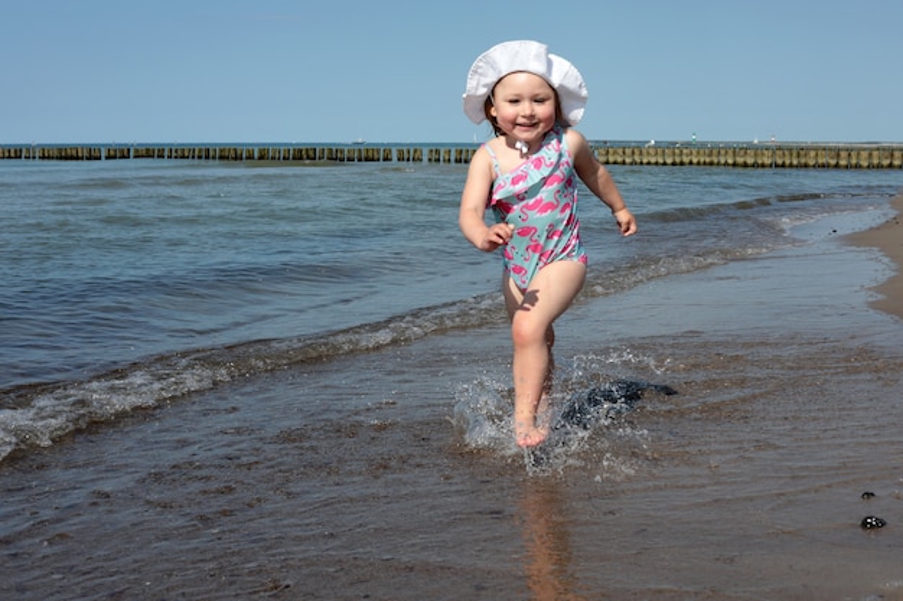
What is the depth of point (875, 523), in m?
3.04
